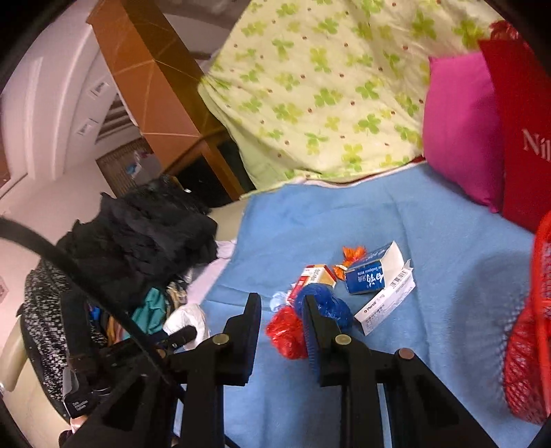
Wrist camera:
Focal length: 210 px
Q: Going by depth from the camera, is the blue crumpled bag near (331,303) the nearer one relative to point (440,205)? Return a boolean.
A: true
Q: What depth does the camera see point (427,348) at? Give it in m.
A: 0.191m
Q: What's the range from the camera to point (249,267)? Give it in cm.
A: 58.6cm
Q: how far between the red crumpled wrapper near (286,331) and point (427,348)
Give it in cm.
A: 20.1cm
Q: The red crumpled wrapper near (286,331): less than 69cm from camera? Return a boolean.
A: true
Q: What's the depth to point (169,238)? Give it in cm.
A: 61.3cm
